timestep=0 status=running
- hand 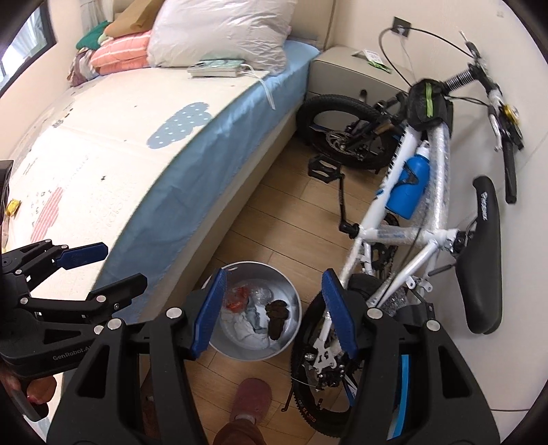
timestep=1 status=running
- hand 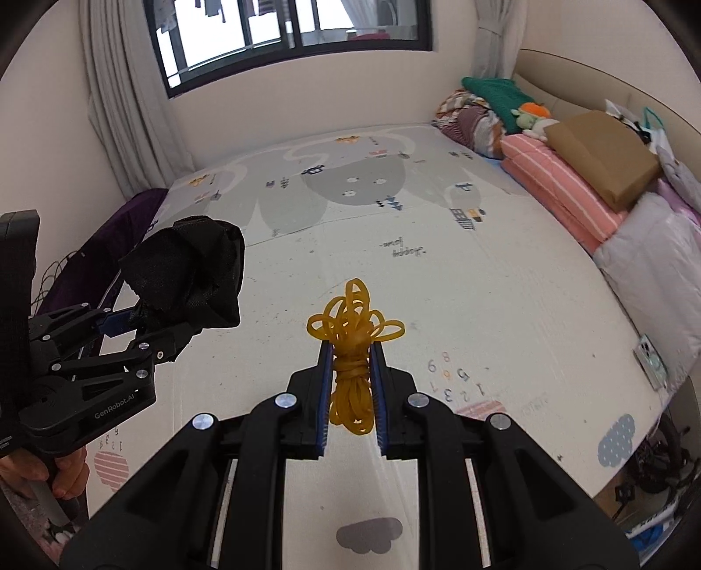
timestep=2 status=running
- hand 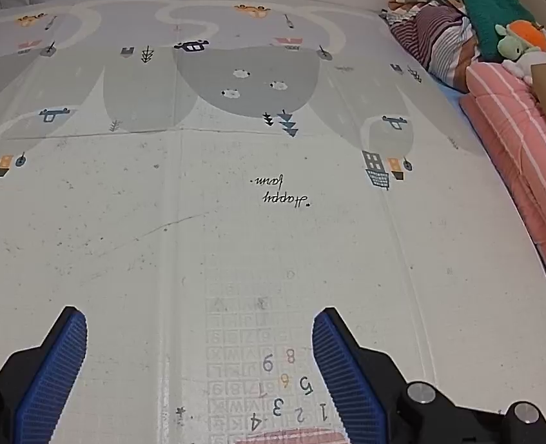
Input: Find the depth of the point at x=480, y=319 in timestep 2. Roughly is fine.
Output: The camera sees the point at x=480, y=319 in timestep 2 at a depth of 25 inches.
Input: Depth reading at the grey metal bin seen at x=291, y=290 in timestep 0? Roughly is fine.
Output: The grey metal bin seen at x=291, y=290 in timestep 0 has a depth from the camera of 18 inches.
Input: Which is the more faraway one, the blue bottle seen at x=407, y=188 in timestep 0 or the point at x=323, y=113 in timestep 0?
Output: As for the blue bottle seen at x=407, y=188 in timestep 0 and the point at x=323, y=113 in timestep 0, the farther away is the point at x=323, y=113 in timestep 0.
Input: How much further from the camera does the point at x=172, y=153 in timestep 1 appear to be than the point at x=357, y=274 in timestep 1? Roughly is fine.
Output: The point at x=172, y=153 in timestep 1 is more remote from the camera than the point at x=357, y=274 in timestep 1 by 20 inches.
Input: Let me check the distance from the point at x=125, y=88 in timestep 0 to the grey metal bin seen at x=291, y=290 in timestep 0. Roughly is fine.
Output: The point at x=125, y=88 in timestep 0 and the grey metal bin seen at x=291, y=290 in timestep 0 are 32 inches apart.
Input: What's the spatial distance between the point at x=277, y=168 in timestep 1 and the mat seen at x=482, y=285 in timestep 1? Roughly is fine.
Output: Going straight from the point at x=277, y=168 in timestep 1 to the mat seen at x=482, y=285 in timestep 1 covers 37 inches.
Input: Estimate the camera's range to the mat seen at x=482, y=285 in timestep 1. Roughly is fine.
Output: As far as I can tell, the mat seen at x=482, y=285 in timestep 1 is 22 inches from the camera.
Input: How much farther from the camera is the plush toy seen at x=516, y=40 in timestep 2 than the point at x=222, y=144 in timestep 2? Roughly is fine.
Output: The additional distance from the camera to the plush toy seen at x=516, y=40 in timestep 2, beyond the point at x=222, y=144 in timestep 2, is 6 inches.
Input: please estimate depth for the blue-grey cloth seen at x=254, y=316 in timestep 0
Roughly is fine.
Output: Seen from the camera, the blue-grey cloth seen at x=254, y=316 in timestep 0 lies at a depth of 25 inches.
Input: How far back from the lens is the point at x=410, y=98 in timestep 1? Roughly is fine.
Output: The depth of the point at x=410, y=98 in timestep 1 is 48 inches.
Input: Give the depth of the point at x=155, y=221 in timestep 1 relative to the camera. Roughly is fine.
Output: The point at x=155, y=221 in timestep 1 appears at a camera distance of 38 inches.
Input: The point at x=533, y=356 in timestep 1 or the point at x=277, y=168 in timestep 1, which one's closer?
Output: The nearer to the camera, of the point at x=277, y=168 in timestep 1 and the point at x=533, y=356 in timestep 1, is the point at x=533, y=356 in timestep 1.
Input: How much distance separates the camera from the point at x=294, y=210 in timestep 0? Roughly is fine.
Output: The depth of the point at x=294, y=210 in timestep 0 is 33 inches.
